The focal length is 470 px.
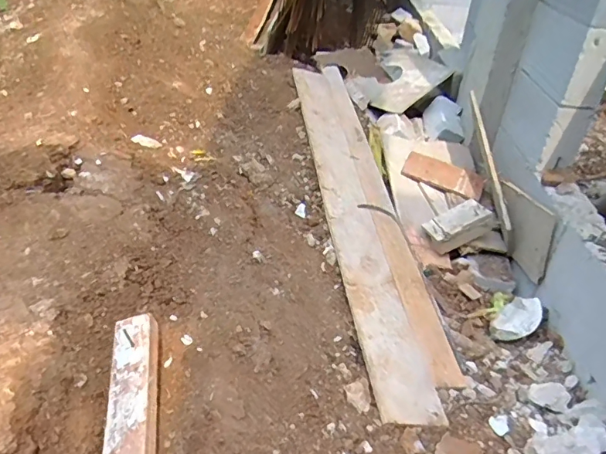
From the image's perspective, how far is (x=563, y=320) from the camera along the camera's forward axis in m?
1.238

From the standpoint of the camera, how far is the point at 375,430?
3.041 ft

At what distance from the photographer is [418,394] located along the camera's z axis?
103.1cm

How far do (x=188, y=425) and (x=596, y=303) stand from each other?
0.938m

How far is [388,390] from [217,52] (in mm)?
1565

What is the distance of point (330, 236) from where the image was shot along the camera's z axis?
136.6 centimetres

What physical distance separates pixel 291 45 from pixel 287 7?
9.49 inches

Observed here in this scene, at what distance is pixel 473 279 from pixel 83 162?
113.0cm

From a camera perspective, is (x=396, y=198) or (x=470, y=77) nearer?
(x=396, y=198)

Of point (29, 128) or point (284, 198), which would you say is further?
point (284, 198)

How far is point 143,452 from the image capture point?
1.903ft

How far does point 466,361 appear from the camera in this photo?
1152mm

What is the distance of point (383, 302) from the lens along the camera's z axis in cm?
121.5

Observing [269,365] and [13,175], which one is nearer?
[269,365]

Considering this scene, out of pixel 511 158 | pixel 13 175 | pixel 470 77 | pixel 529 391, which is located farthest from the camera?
pixel 470 77

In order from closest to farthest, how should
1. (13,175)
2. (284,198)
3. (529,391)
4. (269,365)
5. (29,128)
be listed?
(269,365), (13,175), (529,391), (29,128), (284,198)

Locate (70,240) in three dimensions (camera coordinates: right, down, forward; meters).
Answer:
(-0.440, 0.026, 0.881)

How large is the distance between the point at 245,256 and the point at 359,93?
1.264 meters

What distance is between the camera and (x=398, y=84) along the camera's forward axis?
82.84 inches

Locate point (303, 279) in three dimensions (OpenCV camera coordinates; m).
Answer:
(0.000, 0.133, 1.205)

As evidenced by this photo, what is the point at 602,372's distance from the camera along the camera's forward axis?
42.04 inches

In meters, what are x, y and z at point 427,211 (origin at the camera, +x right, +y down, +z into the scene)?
(0.401, -0.049, 1.544)

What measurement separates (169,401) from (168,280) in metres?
0.249
